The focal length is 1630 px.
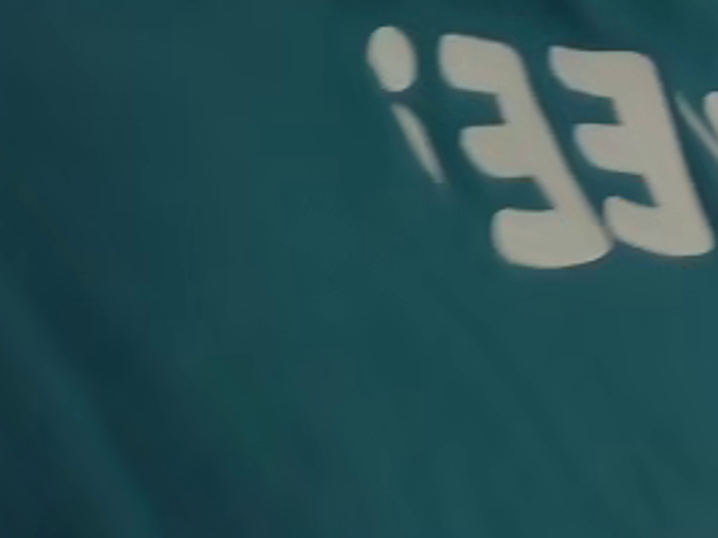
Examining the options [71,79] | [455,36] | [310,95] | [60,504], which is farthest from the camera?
[455,36]

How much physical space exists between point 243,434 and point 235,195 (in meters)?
0.047

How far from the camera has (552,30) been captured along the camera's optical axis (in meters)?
0.378

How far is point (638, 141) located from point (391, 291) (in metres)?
0.110

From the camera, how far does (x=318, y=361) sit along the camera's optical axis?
272 millimetres

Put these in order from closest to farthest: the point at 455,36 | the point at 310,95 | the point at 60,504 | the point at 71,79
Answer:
the point at 60,504 < the point at 71,79 < the point at 310,95 < the point at 455,36

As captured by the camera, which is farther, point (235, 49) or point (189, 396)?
point (235, 49)

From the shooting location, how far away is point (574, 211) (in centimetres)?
35.2

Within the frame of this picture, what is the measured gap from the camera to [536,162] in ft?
1.153

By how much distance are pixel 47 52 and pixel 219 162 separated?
0.035 m

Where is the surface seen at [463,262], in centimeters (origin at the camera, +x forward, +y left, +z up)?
(31.6, -2.0, 0.1)

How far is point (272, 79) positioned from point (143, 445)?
91 millimetres

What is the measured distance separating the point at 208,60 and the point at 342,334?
0.055m

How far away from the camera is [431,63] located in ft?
1.120

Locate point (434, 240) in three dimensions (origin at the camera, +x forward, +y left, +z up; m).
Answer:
(0.313, -0.014, 0.005)

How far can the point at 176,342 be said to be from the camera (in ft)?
0.822

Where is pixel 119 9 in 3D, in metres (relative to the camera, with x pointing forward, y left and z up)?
(0.281, 0.041, 0.045)

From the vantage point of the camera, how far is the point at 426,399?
28.6 cm

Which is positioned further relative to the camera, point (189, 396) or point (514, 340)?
point (514, 340)

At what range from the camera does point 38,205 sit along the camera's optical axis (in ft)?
0.803

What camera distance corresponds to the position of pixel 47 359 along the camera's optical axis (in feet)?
0.758

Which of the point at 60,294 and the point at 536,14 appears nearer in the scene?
the point at 60,294

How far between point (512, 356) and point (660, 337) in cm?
5.0
